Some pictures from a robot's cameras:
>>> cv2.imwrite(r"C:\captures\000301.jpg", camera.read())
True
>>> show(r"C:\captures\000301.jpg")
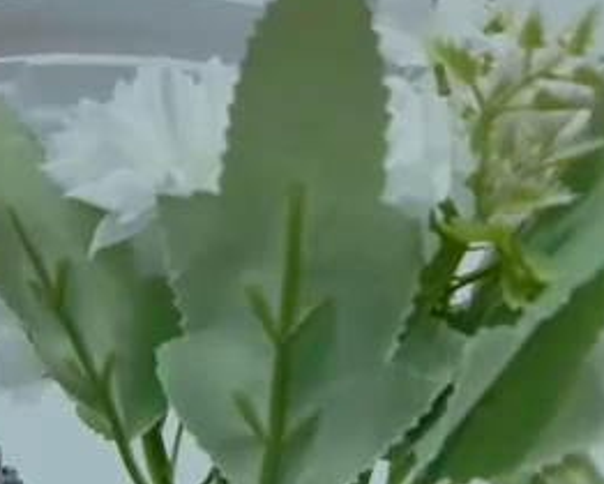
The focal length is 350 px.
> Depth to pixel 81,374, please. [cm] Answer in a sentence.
Pixel 81,374 sits 6.0 cm from the camera.
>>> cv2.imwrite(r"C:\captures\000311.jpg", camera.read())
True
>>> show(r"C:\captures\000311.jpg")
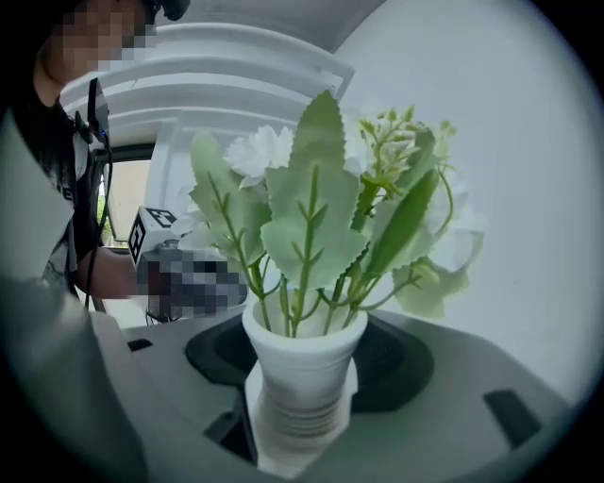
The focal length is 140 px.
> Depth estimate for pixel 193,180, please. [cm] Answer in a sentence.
Pixel 193,180 has a depth from the camera of 67.8 cm.
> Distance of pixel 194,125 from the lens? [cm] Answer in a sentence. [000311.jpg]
The camera is separated from pixel 194,125 by 62.2 cm.
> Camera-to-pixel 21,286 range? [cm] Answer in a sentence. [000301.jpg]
The distance between the lens and pixel 21,286 is 5.6 cm.
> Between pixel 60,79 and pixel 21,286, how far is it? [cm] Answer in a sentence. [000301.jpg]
Taking depth into account, pixel 21,286 and pixel 60,79 are 99.4 cm apart.
